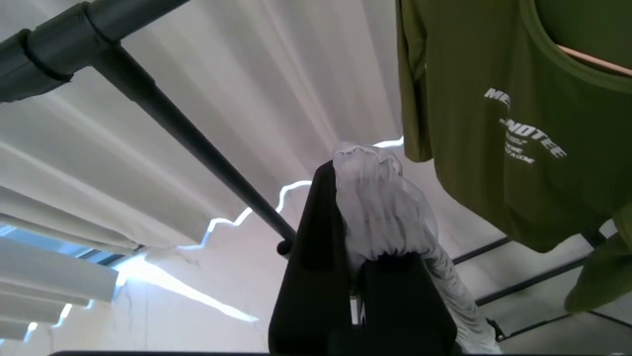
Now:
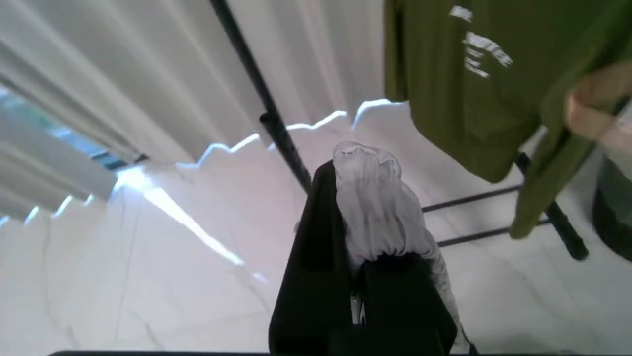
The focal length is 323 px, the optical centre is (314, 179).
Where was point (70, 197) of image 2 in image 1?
[70, 305]
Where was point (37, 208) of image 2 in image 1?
[35, 323]
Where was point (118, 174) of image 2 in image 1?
[117, 268]
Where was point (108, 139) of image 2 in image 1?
[102, 239]
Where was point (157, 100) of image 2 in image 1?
[147, 193]
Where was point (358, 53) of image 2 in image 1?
[350, 105]
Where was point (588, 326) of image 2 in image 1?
out of view
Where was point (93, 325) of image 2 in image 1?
out of view
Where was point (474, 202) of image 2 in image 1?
[506, 241]
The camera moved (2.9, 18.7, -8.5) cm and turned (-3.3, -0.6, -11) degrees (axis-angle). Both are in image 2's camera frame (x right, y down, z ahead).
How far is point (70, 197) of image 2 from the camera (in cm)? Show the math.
Match in image 1: (70, 305)
Lens distortion: small
Without the rotation = (70, 305) rotated by (3.3, 0.6, 11) degrees = (62, 236)
Disparity in y = 236 - 197 = 39 px
Pixels from centre = 236 - 179 = 57 px
Depth = (focal length * move down - pixels from centre * move ahead) / disparity = (323 * 18.7 - 57 * (-8.5)) / 39 = (6040.1 - (-484.5)) / 39 = 6524.6 / 39 = 167.3 cm
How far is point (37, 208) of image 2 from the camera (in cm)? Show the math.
Match in image 1: (35, 323)
Lens distortion: small
Without the rotation = (35, 323) rotated by (3.3, 0.6, 11) degrees = (26, 247)
Disparity in y = 247 - 208 = 39 px
Pixels from centre = 247 - 179 = 68 px
Depth = (focal length * move down - pixels from centre * move ahead) / disparity = (323 * 18.7 - 68 * (-8.5)) / 39 = (6040.1 - (-578)) / 39 = 6618.1 / 39 = 169.7 cm
